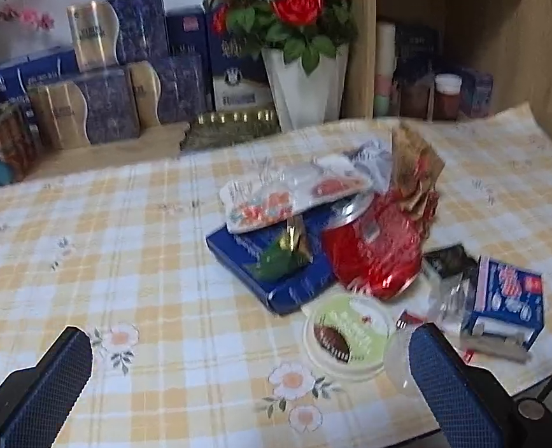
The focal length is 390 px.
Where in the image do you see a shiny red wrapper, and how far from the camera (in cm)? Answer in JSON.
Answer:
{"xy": [370, 251], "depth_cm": 37.8}

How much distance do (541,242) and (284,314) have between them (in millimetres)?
375

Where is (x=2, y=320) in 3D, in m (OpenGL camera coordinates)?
(-0.310, -0.114, -0.361)

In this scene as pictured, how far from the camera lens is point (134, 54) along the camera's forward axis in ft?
2.518

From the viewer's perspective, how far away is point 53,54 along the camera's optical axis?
0.784 metres

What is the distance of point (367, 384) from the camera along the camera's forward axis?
313 mm

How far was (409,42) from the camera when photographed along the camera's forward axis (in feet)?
3.087

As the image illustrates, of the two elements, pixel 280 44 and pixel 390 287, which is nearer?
pixel 390 287

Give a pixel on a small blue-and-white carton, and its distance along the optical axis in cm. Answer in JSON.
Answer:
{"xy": [504, 301], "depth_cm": 33.0}

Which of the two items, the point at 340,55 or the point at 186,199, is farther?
the point at 340,55

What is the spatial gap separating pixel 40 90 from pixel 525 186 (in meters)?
1.001

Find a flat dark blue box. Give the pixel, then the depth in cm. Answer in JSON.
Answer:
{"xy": [300, 289], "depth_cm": 36.3}

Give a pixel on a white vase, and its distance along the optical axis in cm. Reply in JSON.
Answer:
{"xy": [307, 91], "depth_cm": 71.6}

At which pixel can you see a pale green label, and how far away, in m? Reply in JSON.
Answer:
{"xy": [345, 327], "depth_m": 0.335}

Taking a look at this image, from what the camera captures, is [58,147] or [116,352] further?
[58,147]

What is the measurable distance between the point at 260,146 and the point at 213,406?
497 millimetres

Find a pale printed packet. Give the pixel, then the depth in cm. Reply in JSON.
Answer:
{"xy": [281, 200], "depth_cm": 43.4}

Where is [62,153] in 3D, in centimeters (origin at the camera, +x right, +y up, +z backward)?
(-49.2, 16.4, -80.3)

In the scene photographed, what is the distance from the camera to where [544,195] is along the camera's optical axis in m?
0.555

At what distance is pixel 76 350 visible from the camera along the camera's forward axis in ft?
0.308

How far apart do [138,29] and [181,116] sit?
23.6 centimetres

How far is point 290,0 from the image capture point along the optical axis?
56.5cm

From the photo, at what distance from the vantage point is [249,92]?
93.9 centimetres
